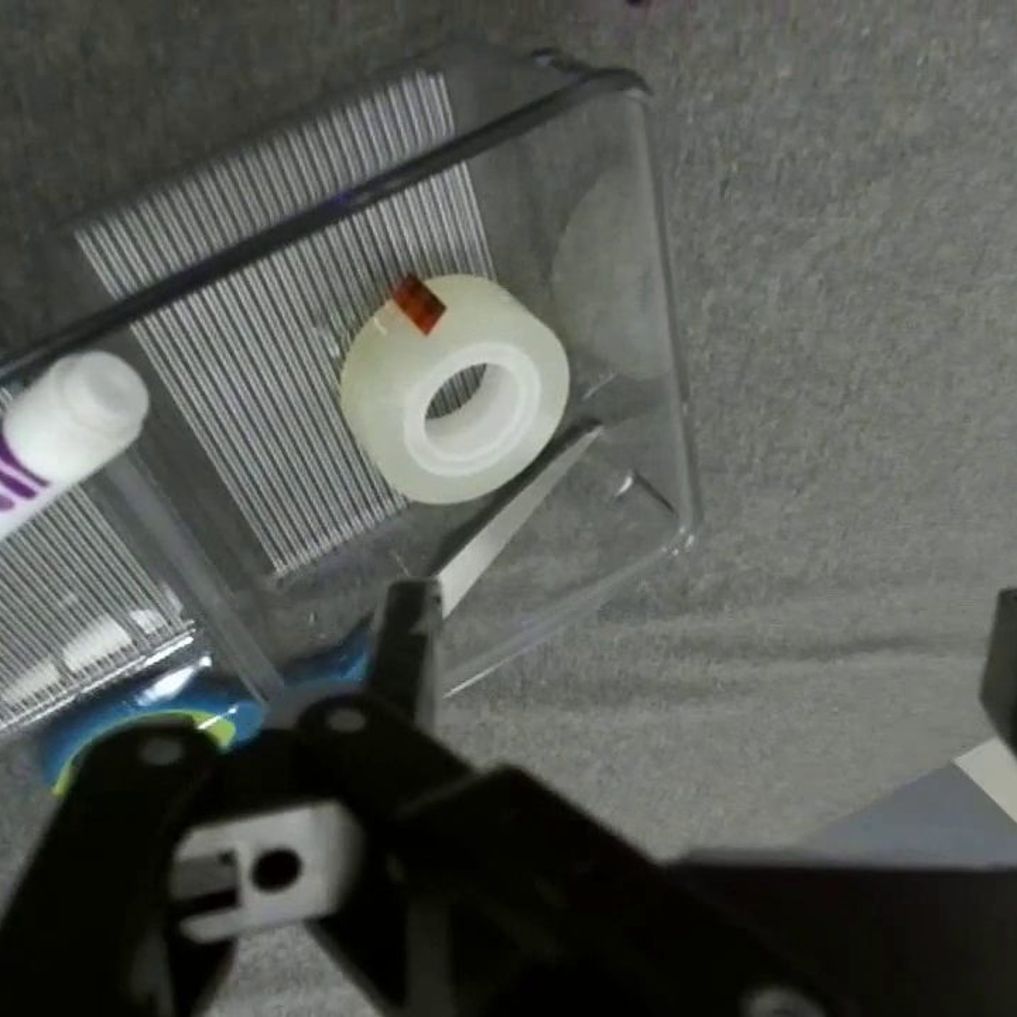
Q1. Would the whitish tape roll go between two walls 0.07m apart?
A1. yes

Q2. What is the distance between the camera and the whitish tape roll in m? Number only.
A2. 0.268

